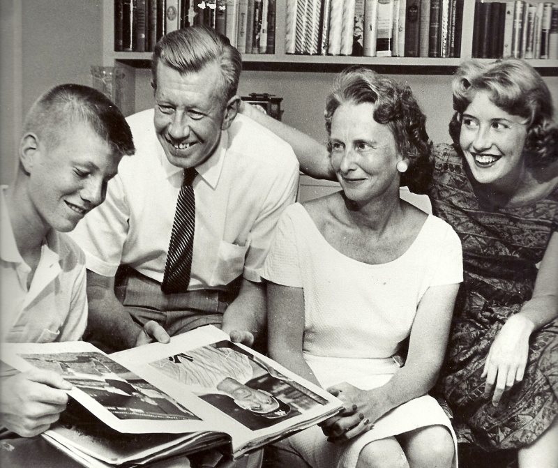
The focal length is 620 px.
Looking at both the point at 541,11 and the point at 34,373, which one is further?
the point at 541,11

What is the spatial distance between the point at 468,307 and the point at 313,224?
41cm

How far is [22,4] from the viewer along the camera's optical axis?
1.21 metres

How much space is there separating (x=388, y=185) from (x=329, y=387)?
0.45 meters

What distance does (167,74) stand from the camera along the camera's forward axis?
126 centimetres

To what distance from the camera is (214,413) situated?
3.69 ft

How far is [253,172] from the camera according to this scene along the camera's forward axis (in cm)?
142

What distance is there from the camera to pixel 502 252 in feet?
4.64

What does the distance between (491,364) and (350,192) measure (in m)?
0.50

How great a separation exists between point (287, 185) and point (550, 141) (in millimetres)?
581

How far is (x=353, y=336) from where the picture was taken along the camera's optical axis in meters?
1.39

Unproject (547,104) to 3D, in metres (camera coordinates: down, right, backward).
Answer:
(-0.28, 0.57, -1.33)

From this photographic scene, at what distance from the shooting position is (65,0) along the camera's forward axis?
127 centimetres

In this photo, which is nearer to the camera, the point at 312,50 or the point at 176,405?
the point at 176,405

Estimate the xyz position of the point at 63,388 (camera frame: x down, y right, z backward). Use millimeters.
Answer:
(261, -365, -1053)

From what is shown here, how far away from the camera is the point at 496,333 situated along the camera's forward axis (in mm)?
1407

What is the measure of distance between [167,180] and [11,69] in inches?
14.9

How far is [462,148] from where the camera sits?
54.3 inches

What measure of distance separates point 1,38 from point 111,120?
25 cm

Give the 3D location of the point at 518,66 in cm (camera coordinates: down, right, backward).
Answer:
(-36, 51, -133)

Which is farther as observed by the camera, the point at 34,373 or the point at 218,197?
the point at 218,197
